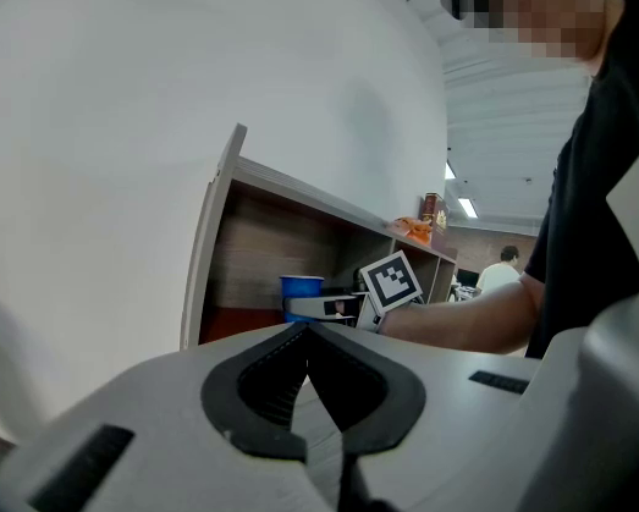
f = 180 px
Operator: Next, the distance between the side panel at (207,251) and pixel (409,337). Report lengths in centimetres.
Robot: 25.9 cm
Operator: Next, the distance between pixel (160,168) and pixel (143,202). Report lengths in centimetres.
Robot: 5.8 cm
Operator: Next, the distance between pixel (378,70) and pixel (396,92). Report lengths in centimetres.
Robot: 10.9 cm
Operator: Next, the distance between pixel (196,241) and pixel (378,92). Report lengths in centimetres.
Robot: 63.7 cm
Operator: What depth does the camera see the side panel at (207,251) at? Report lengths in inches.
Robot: 6.3 in
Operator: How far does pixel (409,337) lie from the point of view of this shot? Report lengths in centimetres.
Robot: 22.4 cm
